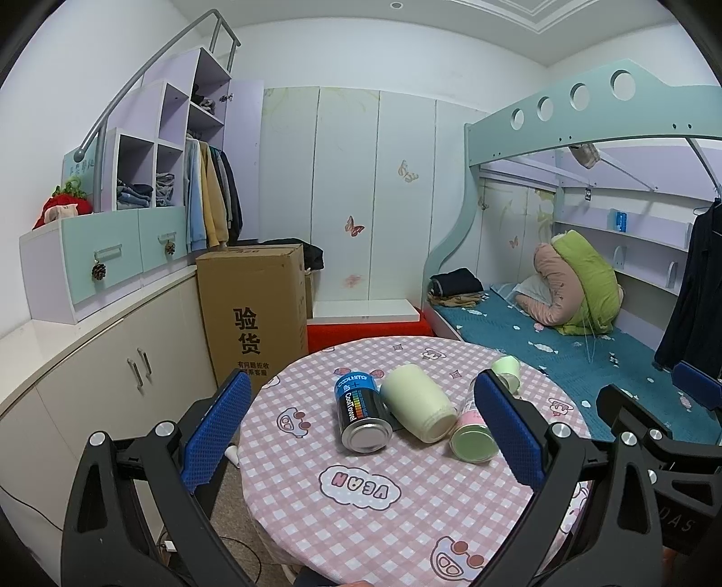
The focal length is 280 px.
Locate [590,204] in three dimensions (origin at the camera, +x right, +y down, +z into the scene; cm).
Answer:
(169.8, -66.0, 145.8)

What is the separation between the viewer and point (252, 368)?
120.9 centimetres

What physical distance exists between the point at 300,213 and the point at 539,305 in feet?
5.320

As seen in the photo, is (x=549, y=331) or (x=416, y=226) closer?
(x=549, y=331)

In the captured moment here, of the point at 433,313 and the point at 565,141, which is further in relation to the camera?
the point at 433,313

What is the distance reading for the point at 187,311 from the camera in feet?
3.295

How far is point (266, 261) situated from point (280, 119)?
1127mm

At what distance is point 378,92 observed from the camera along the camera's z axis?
1523mm

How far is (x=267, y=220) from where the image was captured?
1717mm

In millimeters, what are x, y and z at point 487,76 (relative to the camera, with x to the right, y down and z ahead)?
(986, -1696, 1508)

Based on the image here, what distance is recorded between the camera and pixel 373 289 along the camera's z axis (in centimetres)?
193.2

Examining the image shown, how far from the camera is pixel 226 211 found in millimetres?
1319

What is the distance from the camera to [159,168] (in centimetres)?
98.4

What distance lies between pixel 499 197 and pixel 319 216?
131.1cm

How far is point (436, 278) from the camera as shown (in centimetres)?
175.0

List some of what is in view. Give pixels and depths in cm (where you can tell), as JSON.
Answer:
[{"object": "cardboard box", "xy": [255, 307], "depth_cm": 112.3}, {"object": "low cabinet", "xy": [90, 375]}, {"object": "cream cup", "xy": [418, 402], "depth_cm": 34.5}, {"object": "small pale green cup", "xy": [508, 371], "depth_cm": 42.2}, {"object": "pink checked cloth", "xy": [361, 533], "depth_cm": 21.0}]

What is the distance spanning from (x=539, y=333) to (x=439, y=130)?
145.9 cm
